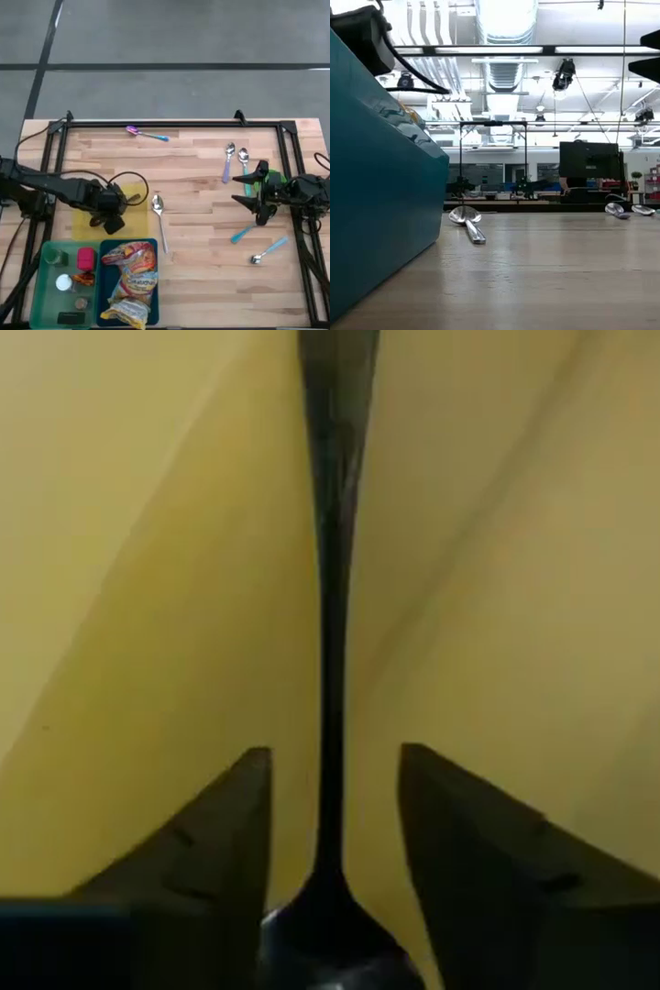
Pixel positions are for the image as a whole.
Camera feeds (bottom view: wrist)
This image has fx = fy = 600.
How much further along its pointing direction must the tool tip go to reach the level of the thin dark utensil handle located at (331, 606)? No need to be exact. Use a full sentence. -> Projected onto the approach axis, the distance from the fingertips to the thin dark utensil handle located at (331, 606) comes to 0.03 meters.
